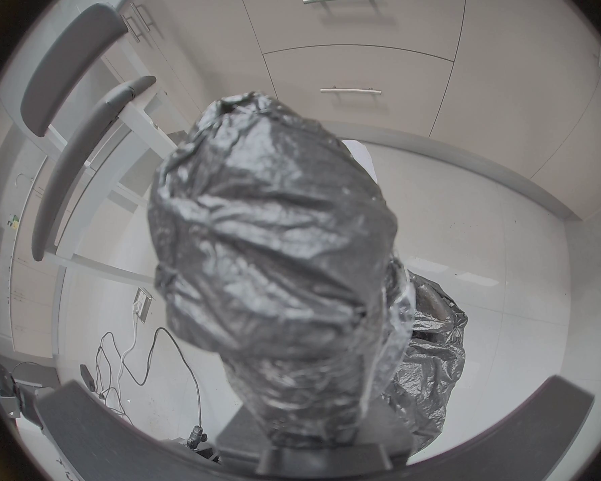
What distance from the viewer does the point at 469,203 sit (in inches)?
15.52

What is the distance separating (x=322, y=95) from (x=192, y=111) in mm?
581

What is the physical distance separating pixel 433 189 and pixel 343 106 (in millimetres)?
363

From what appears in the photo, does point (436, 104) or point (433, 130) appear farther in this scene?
point (433, 130)

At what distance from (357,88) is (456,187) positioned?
423 mm

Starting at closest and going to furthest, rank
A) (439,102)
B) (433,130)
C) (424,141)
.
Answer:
(439,102)
(433,130)
(424,141)

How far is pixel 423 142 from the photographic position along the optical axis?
43.5 centimetres

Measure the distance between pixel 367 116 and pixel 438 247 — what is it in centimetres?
40.9

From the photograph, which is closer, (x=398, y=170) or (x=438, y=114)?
(x=438, y=114)

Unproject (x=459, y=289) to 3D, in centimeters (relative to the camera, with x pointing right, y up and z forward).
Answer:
(39.7, -12.3, 32.8)

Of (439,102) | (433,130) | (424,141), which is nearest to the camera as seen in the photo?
(439,102)

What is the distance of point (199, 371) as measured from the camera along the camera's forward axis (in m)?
0.393

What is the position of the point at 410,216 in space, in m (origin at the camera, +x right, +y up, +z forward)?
(0.300, 0.066, 0.426)

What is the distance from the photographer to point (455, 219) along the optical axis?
39.0cm

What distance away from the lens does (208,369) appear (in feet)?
1.287

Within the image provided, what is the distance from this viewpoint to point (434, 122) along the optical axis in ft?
1.074

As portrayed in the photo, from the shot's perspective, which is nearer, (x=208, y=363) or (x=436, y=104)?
(x=436, y=104)

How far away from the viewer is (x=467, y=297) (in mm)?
316

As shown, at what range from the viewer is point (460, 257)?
354 mm

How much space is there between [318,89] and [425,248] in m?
0.515

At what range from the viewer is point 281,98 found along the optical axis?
0.449 meters

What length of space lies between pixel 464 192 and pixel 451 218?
4.89 inches

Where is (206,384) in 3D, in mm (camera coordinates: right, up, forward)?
(-276, -411, 376)
